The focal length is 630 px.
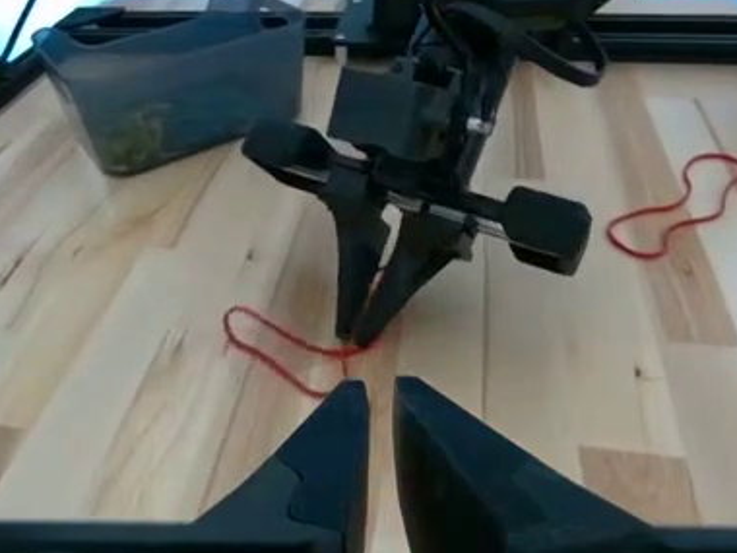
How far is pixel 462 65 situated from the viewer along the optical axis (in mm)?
315

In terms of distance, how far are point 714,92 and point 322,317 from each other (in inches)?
16.89

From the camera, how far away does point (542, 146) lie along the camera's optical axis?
0.502 metres

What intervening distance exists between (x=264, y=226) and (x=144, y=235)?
83mm

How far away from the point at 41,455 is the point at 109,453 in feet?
0.110

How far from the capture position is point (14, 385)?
0.322 meters

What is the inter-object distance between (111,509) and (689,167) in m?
0.445

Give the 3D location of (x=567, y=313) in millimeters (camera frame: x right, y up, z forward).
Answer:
(111, -21, 361)

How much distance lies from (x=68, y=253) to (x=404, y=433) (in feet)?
1.249

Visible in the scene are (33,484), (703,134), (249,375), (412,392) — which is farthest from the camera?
(703,134)

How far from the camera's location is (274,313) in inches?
14.29

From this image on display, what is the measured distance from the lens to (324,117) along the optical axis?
21.67 inches

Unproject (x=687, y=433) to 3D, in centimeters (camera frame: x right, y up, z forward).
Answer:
(14.8, -7.4, 30.0)

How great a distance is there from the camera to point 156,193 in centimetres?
46.1

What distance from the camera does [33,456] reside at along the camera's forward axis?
0.289 metres

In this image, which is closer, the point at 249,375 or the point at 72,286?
the point at 249,375

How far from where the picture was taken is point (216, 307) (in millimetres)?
366

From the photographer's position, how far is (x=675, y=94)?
56.8 cm

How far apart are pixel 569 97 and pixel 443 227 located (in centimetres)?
30.6

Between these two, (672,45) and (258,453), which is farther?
(672,45)

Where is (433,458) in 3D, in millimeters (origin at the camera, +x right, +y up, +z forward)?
(8, -23, 79)

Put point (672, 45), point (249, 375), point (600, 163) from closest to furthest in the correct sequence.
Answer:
point (249, 375) < point (600, 163) < point (672, 45)

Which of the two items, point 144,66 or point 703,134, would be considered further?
point 703,134
